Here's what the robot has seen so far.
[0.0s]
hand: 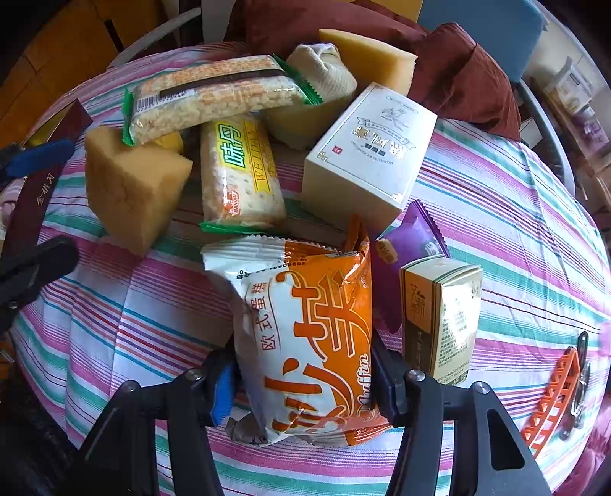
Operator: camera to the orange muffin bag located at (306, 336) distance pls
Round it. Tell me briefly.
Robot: It's about 8 centimeters away.
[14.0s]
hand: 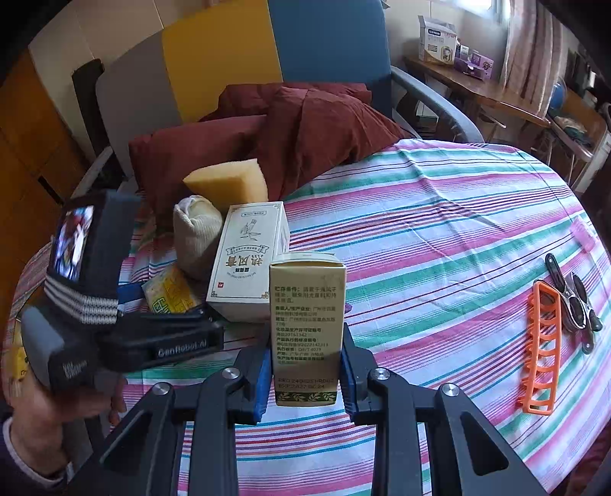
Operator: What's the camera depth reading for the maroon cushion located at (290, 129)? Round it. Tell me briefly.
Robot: It's about 23 centimeters away.
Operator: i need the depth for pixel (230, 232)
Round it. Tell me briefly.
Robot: 19 centimeters.
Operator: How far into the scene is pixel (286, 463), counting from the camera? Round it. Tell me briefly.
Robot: Depth: 14 centimeters.
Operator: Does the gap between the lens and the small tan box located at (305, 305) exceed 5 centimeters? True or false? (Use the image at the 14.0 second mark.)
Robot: true
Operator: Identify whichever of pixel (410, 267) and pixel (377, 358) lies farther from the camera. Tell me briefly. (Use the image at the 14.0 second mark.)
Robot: Looks like pixel (410, 267).
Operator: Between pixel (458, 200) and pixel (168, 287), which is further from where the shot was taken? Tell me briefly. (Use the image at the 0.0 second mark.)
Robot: Farther: pixel (458, 200)
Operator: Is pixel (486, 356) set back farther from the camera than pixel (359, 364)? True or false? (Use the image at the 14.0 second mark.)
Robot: true
